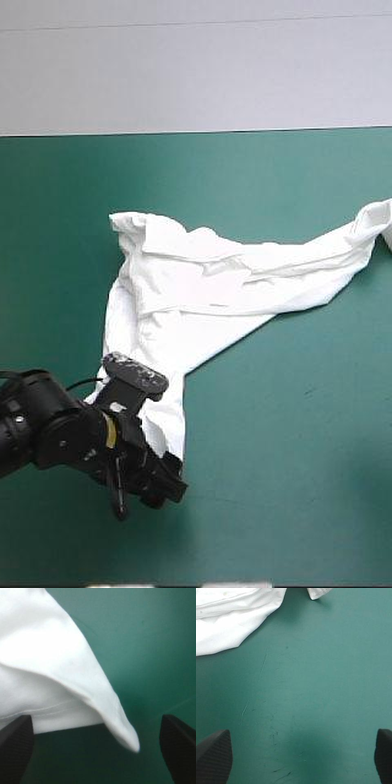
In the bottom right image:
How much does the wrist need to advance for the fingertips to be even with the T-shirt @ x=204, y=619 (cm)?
25.8 cm.
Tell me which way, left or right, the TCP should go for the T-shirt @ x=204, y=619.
Left.
